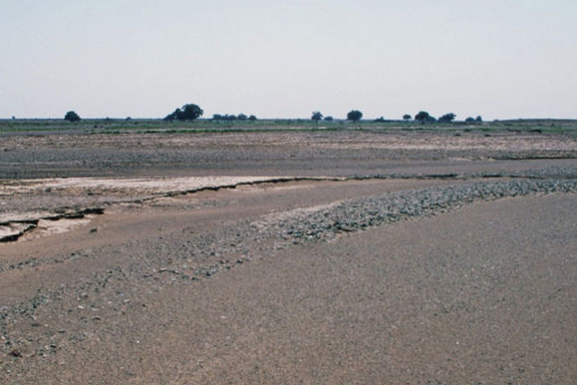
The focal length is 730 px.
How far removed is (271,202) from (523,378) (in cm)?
1355

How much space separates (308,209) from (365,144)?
1374 inches

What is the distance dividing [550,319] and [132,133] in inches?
2405

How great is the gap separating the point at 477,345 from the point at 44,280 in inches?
243

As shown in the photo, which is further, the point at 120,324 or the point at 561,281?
the point at 561,281

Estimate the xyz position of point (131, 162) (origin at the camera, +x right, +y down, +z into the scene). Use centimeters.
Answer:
(-732, -141, 3377)

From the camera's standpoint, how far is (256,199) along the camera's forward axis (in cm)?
2091

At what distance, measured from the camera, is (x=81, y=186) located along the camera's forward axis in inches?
952

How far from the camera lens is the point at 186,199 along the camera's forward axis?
2080 cm

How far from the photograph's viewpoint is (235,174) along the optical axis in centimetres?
2923

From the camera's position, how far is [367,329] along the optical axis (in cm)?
837

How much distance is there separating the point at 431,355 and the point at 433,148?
4218 centimetres

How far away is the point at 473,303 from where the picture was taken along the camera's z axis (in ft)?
31.1

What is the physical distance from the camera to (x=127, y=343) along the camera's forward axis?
25.1 ft

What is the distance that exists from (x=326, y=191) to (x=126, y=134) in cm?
4360

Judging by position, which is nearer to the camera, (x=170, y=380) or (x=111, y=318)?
(x=170, y=380)

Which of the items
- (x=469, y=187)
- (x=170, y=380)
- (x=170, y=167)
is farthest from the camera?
(x=170, y=167)

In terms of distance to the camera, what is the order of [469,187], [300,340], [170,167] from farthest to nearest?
[170,167]
[469,187]
[300,340]

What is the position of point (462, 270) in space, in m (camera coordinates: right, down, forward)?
(2.63, 1.20, 11.34)

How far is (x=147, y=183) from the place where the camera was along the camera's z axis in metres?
25.2

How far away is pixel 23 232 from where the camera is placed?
14.4 meters

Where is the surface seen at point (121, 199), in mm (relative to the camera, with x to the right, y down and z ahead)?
(-4701, 208, 20332)

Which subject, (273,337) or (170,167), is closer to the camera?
(273,337)
